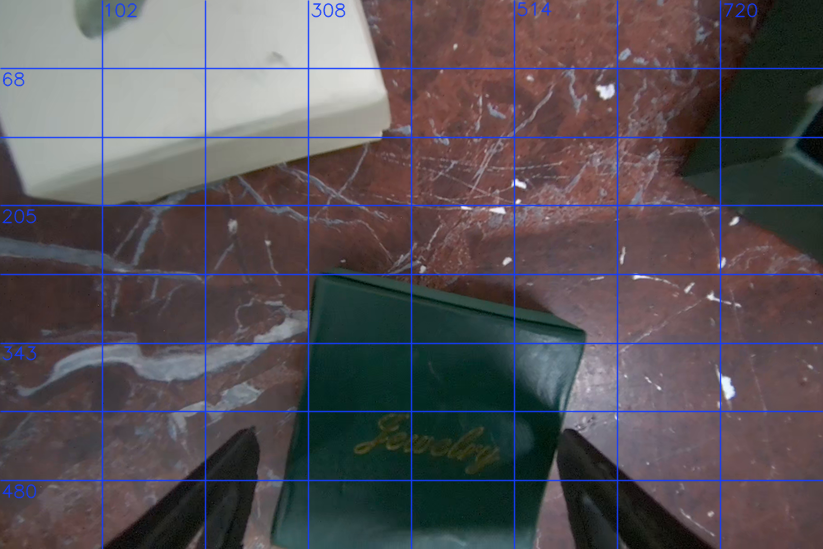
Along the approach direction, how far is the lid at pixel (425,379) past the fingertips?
Approximately 0.006 m.
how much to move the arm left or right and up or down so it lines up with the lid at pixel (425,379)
Slide 0.004 m right and 0.020 m up.
